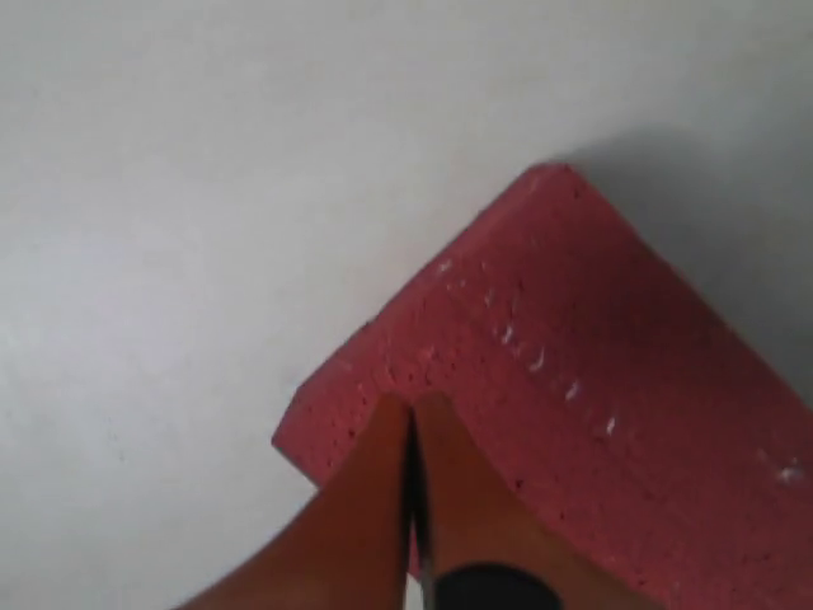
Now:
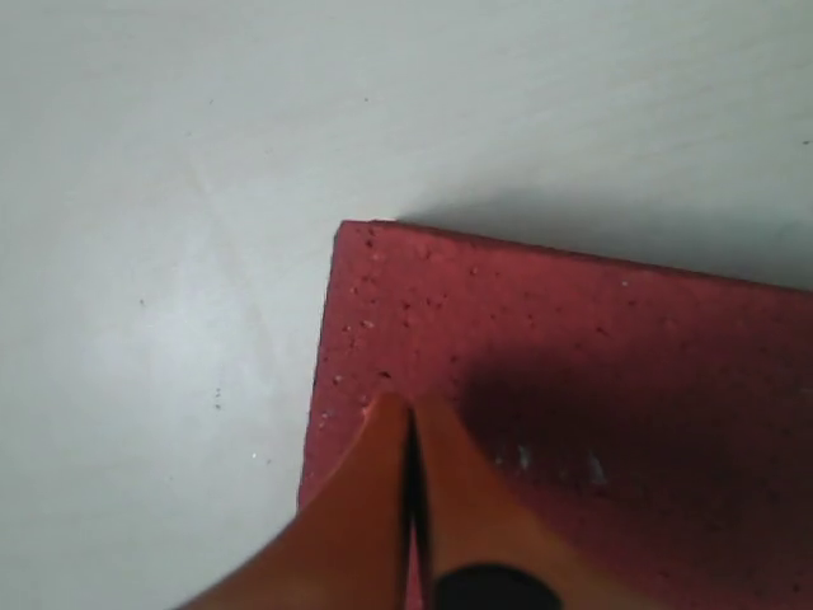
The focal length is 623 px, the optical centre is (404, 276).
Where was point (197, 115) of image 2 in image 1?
out of view
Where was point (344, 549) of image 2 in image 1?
on the gripper
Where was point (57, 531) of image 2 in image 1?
out of view
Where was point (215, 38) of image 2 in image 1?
out of view
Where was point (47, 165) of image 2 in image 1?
out of view
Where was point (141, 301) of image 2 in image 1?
out of view
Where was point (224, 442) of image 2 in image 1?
out of view
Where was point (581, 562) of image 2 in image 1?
on the gripper
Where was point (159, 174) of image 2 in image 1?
out of view
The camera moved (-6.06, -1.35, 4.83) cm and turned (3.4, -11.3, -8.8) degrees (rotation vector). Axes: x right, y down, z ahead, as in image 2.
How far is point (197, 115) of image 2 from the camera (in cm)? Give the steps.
Match in image 1: out of view, so can't triangulate
Depth ~ 20.1 cm
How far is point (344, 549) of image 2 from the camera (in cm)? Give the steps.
Match in image 1: it moves with the camera, so can't triangulate
Depth ~ 6.9 cm
